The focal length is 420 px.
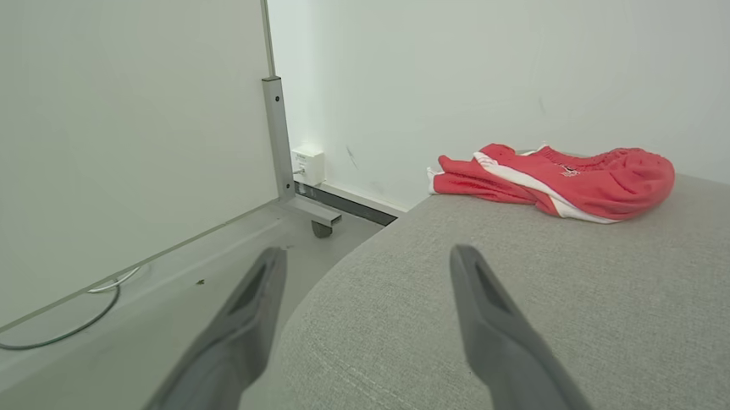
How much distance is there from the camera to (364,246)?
1.378 feet

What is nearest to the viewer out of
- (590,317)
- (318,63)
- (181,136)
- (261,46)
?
(590,317)

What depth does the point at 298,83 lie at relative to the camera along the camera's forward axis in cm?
112.4

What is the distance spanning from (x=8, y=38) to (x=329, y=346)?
26.87 inches

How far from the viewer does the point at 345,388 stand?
29.1 centimetres

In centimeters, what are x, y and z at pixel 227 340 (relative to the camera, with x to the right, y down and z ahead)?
(-2.6, 2.6, 7.5)

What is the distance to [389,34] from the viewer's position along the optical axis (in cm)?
91.1

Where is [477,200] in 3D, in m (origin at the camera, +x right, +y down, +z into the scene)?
(0.127, -0.004, 0.463)

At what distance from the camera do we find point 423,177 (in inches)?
37.79

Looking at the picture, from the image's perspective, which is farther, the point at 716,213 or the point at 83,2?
the point at 83,2

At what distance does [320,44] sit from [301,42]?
6.7 centimetres

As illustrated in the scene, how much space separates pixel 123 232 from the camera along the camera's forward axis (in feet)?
2.603

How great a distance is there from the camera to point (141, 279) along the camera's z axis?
910mm

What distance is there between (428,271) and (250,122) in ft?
2.403

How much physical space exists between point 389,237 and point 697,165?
547 millimetres

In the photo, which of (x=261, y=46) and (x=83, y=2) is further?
(x=261, y=46)

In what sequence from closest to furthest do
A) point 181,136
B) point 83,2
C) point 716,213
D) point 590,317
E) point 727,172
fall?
point 590,317, point 716,213, point 727,172, point 83,2, point 181,136

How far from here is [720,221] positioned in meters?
0.374

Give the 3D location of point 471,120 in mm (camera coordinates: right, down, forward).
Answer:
(217, -170, 850)

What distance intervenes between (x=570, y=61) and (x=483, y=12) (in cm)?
18.1

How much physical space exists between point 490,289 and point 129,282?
979 mm

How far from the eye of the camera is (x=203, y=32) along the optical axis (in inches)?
32.77
